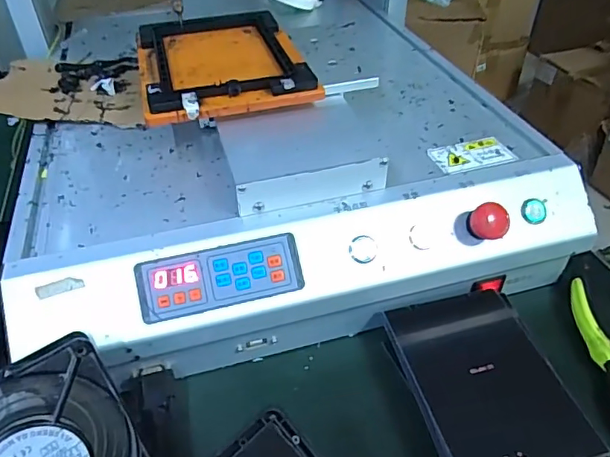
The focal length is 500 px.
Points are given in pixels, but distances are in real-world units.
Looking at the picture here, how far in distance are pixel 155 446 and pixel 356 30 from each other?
0.550 meters

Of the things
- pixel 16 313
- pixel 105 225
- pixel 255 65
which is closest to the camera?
pixel 16 313

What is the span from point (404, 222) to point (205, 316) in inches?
6.58

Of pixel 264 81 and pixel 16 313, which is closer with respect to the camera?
pixel 16 313

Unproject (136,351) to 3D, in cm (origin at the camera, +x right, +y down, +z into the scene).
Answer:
(-11.9, 8.7, 35.0)

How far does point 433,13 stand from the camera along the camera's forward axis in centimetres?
146.0

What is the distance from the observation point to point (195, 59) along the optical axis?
0.480m

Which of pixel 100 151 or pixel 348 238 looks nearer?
pixel 348 238

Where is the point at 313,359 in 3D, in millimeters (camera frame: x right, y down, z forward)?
(7, 111, 425)

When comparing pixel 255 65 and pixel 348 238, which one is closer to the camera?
pixel 348 238

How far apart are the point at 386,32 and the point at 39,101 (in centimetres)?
43.0

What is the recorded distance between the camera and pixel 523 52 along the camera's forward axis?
2.114m

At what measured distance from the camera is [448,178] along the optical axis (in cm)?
41.5

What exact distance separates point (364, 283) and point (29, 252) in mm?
246

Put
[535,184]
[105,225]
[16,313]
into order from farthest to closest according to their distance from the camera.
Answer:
[535,184]
[105,225]
[16,313]

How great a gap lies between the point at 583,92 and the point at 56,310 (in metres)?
1.985

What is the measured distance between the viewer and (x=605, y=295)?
47.8 cm

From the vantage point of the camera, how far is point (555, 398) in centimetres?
36.5

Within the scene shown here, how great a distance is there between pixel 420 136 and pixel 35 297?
34.2 cm

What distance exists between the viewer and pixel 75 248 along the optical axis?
0.358 m

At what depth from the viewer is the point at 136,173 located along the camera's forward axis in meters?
0.426

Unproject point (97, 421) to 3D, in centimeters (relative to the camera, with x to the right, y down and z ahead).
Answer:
(-14.2, 13.2, 34.0)

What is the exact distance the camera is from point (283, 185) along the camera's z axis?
37.4 cm
